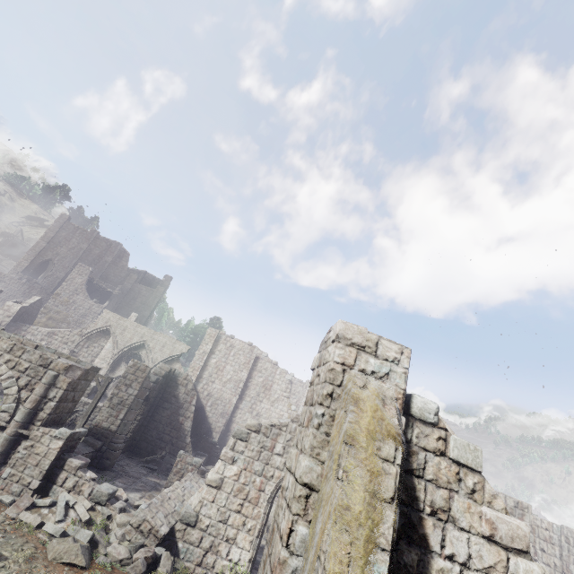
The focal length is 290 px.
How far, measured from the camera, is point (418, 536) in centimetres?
412

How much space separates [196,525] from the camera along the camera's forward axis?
1100cm

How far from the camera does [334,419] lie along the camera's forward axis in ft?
14.4

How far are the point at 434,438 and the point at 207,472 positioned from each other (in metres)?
20.7

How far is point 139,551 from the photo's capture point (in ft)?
31.4

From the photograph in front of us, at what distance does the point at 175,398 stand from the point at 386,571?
21702 mm

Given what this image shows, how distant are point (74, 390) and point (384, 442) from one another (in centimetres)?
1463

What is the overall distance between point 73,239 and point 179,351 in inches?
1322

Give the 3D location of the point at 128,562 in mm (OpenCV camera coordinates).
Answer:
(-5158, 8986, 9352)

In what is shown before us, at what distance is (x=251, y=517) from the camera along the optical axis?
1133cm

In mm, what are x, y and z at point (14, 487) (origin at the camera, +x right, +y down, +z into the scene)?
(-9981, 7350, 10523)

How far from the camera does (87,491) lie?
1102 centimetres

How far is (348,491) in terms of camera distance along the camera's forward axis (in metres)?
3.25

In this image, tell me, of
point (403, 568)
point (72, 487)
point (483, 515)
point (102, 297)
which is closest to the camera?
point (403, 568)

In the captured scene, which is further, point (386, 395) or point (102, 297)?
point (102, 297)

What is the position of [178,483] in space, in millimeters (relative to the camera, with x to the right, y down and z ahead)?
(-4975, 9062, 13211)

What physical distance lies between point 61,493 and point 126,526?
274cm

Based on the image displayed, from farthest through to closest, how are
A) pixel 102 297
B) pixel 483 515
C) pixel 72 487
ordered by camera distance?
pixel 102 297, pixel 72 487, pixel 483 515

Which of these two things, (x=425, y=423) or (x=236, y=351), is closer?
(x=425, y=423)

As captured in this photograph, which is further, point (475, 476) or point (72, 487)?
point (72, 487)

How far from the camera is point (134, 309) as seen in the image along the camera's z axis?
50.8m

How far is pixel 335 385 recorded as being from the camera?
4629 mm

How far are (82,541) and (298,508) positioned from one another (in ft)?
33.4
